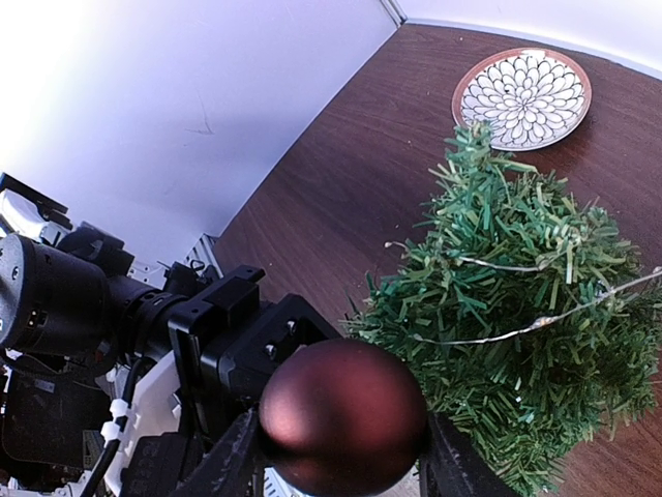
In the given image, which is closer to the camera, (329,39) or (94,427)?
(329,39)

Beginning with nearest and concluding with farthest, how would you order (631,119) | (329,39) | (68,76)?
(631,119) → (68,76) → (329,39)

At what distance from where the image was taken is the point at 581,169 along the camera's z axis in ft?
1.160

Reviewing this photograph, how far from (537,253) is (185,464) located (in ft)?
0.483

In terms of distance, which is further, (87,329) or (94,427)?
(94,427)

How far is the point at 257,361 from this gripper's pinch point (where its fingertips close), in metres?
0.057

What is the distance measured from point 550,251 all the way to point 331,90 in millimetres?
771

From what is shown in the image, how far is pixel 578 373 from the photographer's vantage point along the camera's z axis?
113 mm

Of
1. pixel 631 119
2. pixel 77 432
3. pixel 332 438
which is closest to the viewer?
pixel 332 438

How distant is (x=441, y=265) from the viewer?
0.113 metres

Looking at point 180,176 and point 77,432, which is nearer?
point 180,176

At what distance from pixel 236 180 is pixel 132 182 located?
9.32 inches

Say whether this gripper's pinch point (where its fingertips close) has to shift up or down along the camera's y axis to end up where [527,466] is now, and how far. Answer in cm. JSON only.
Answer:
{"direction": "down", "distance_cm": 5.9}

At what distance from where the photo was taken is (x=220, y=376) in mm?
132

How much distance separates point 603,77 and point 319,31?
0.577 meters

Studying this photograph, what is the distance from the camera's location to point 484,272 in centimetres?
11.6

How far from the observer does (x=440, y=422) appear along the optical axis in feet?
0.274

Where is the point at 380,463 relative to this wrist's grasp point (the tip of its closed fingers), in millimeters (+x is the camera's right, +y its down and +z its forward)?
(9, -3, -20)

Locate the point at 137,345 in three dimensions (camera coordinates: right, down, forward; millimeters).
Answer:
(-109, 54, 166)

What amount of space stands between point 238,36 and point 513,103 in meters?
0.532

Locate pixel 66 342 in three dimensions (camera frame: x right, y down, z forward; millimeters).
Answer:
(-137, 49, 137)

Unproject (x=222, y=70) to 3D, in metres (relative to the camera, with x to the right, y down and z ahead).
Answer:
(-0.231, -0.356, 0.631)

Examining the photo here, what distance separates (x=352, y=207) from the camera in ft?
1.830

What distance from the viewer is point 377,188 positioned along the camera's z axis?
0.543m

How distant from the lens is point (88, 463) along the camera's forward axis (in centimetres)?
101.6

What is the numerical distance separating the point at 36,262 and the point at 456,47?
70.4 cm

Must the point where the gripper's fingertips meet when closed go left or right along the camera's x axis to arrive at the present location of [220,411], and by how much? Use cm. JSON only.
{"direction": "left", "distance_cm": 5.4}
